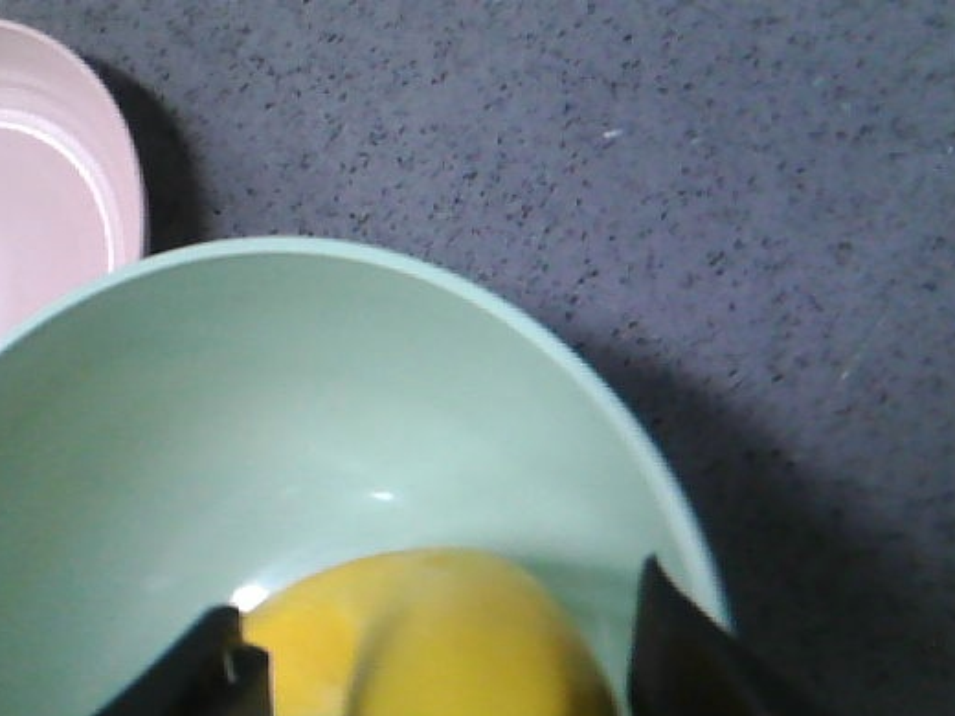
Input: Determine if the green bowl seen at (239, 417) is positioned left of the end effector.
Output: Yes.
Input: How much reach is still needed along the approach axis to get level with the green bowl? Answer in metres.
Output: The green bowl is 0.127 metres ahead.
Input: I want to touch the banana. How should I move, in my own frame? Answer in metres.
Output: Travel 0.003 metres to the right, 0.002 metres down and 0.004 metres back.
